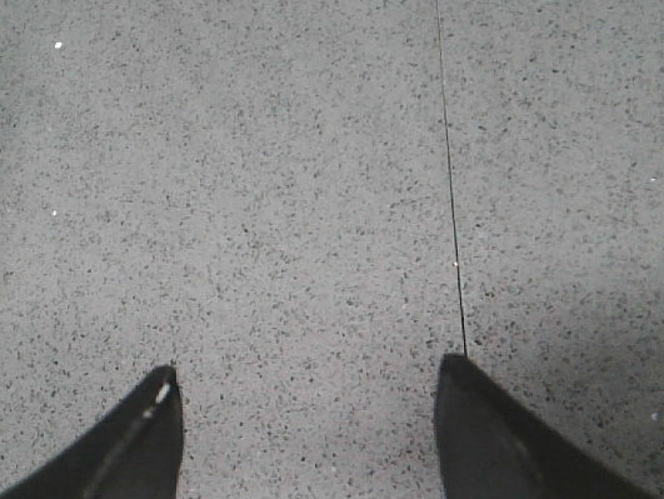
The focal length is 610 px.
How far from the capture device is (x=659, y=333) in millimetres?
287

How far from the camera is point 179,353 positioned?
0.34 metres

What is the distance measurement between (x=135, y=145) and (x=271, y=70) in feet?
0.34

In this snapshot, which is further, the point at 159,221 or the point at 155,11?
the point at 155,11

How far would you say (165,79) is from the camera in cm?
42.0

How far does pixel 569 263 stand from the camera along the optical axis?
1.008 feet

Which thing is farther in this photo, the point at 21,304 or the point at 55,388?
the point at 21,304

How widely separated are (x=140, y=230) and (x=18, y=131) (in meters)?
0.14

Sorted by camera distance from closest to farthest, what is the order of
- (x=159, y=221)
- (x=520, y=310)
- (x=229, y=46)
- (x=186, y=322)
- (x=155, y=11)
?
(x=520, y=310), (x=186, y=322), (x=159, y=221), (x=229, y=46), (x=155, y=11)

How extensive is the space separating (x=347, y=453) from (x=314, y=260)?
102 millimetres

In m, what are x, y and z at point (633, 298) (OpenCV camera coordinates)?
(0.139, 0.022, 0.295)

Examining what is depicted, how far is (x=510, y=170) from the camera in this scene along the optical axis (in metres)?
0.33

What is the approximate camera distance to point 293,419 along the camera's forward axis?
31.5 cm

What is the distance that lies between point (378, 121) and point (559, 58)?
10.4 centimetres

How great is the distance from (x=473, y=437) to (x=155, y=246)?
309 mm

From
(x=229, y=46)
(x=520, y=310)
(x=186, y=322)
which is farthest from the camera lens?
(x=229, y=46)

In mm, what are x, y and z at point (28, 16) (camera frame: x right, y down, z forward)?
(-242, -185, 481)

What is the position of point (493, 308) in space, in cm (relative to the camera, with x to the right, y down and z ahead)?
(7.9, 2.9, 30.9)

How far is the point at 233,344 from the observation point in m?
0.34

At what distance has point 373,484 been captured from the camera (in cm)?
29.5

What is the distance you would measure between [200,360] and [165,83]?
0.648ft

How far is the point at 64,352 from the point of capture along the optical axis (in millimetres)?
364

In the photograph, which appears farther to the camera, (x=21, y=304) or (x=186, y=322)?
(x=21, y=304)
